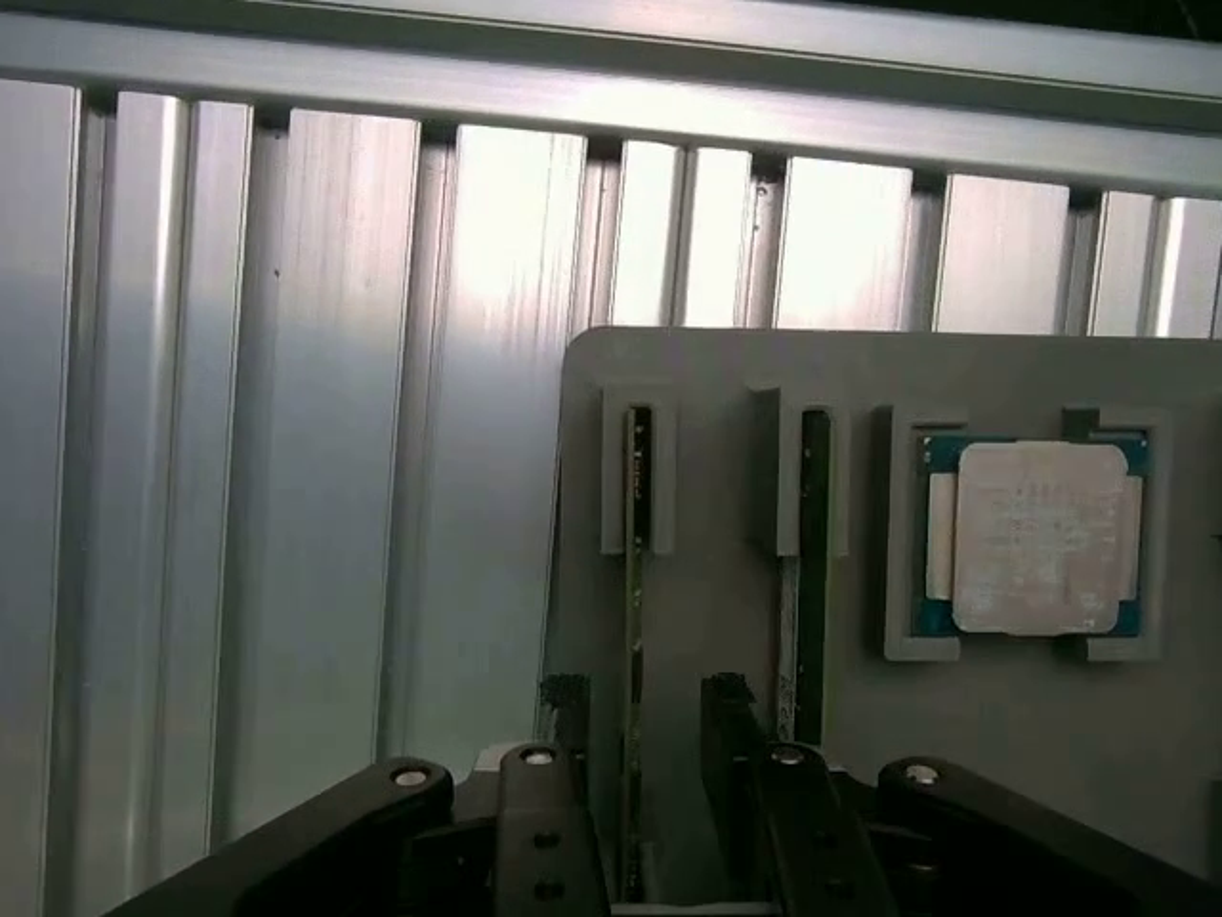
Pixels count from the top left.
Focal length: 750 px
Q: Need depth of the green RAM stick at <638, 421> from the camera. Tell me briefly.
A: Somewhere near 15.5 cm.
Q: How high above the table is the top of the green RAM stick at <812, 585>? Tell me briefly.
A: Its top is 3.2 cm up.
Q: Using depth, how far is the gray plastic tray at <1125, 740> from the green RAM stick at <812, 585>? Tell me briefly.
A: Approximately 9.8 cm.
